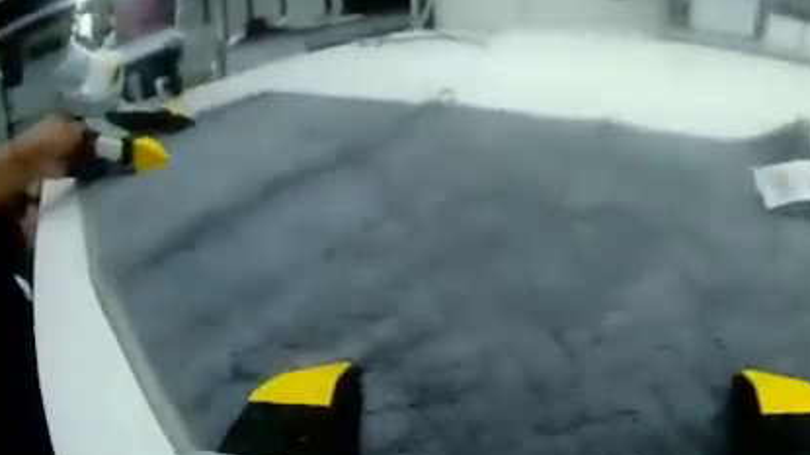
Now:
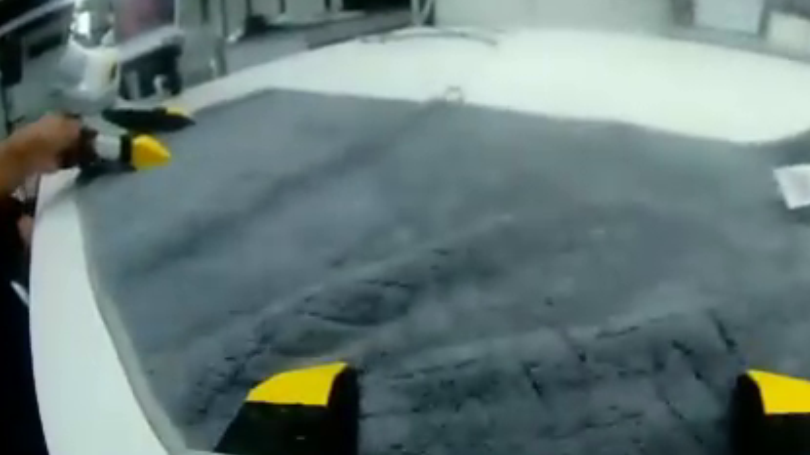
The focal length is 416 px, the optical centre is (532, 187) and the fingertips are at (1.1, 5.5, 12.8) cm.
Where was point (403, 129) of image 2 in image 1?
[396, 131]
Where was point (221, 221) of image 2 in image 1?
[219, 219]
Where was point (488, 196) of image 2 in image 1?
[477, 194]
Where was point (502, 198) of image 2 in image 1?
[490, 196]
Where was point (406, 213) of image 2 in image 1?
[399, 212]
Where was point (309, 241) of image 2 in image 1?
[305, 238]
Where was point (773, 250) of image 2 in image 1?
[756, 246]
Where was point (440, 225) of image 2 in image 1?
[431, 223]
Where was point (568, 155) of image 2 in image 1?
[555, 154]
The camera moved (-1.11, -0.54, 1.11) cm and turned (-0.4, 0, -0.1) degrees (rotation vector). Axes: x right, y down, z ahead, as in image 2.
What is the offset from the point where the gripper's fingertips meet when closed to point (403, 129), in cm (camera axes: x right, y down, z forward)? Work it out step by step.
In image 1: (396, 131)
Lens distortion: small
With the camera's turn undone = (396, 131) rotated by (0.4, 0, 0.1) degrees = (396, 128)
Parallax in x = 396 - 403 = -7 px, too small to triangulate
Estimated depth ~ 31.2 cm
Right of the camera ~ -10.1 cm
Down from the camera ~ -4.5 cm
Offset = (right, down, depth) - fingertips = (-10.1, -4.5, 31.2) - (1.1, 5.5, 12.8) = (-11.2, -10.0, 18.4) cm
Between the fingers? no
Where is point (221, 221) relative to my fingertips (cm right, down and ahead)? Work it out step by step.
In image 1: (219, 219)
Lens distortion: too large to triangulate
Estimated depth ~ 19.6 cm
Right of the camera ~ -18.5 cm
Down from the camera ~ 2.0 cm
Offset = (right, down, depth) - fingertips = (-18.5, 2.0, 19.6) - (1.1, 5.5, 12.8) = (-19.6, -3.5, 6.8) cm
Between the fingers? no
